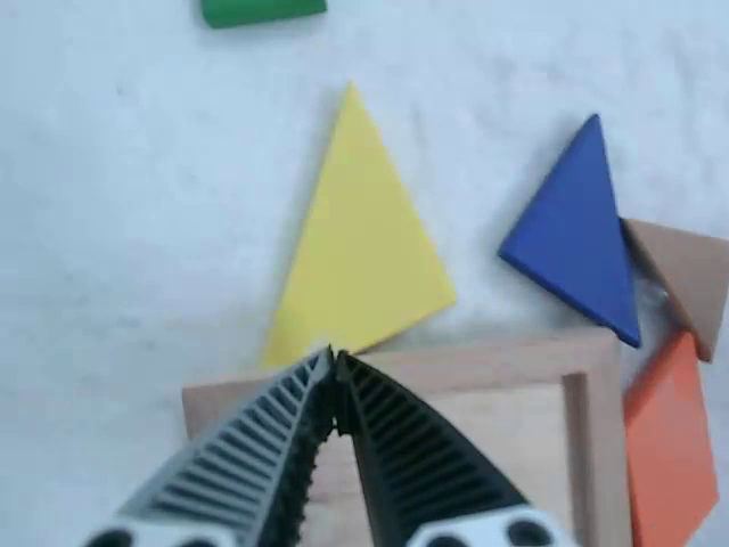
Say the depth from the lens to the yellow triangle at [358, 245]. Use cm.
~14.6 centimetres
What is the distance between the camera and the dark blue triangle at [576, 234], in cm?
~14.5 centimetres
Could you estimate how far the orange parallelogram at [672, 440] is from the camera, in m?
~0.152 metres
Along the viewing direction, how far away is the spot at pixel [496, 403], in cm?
~15.1 centimetres
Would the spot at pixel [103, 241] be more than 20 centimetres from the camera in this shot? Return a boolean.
false
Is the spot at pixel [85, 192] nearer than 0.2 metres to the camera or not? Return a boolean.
true
